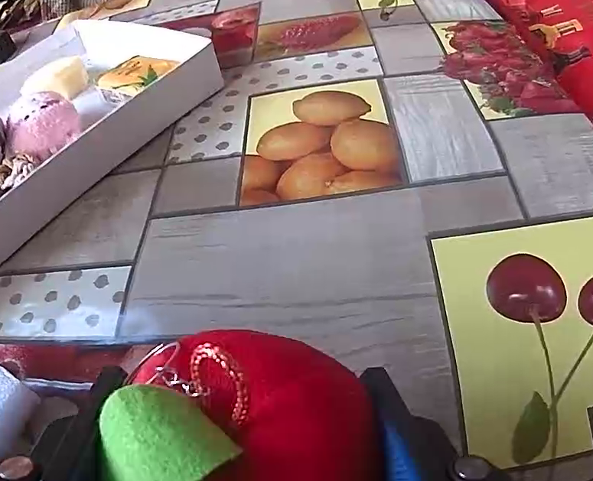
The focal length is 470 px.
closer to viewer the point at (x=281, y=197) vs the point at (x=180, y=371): The point at (x=180, y=371)
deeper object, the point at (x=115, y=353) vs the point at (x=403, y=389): The point at (x=115, y=353)
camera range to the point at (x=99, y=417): 9 centimeters
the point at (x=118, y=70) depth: 35 centimeters
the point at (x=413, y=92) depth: 31 centimeters
